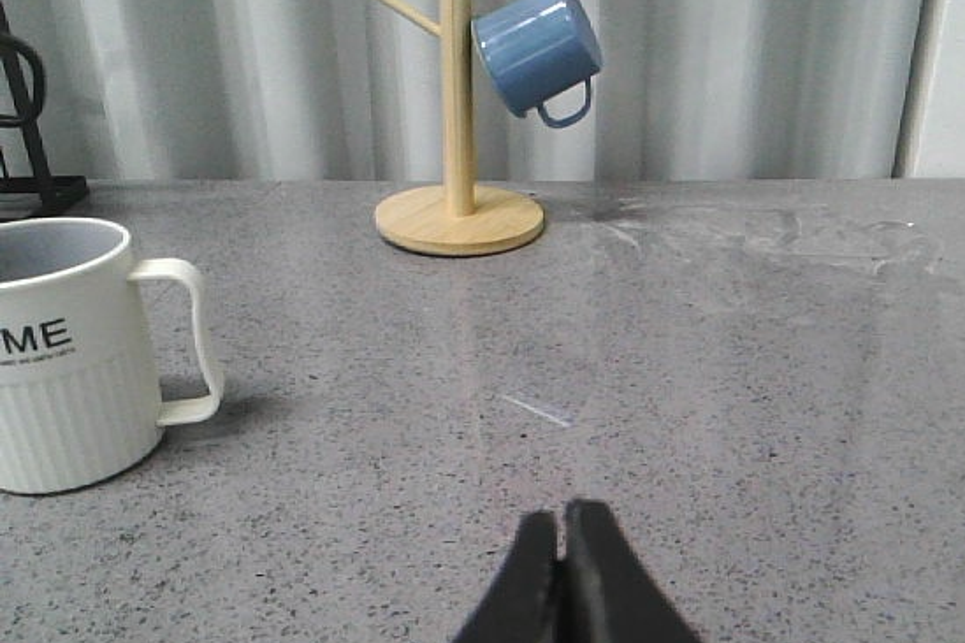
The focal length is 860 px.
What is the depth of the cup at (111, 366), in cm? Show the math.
Physical span: about 10.5 cm
Edges: (111, 223), (111, 475)
Span in the image = 475 - 223 = 252 px
Depth = focal length * physical span / span in the image = 860 * 10.5 / 252 = 35.8 cm
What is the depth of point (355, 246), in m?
0.617
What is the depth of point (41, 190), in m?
0.659
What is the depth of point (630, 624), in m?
0.083
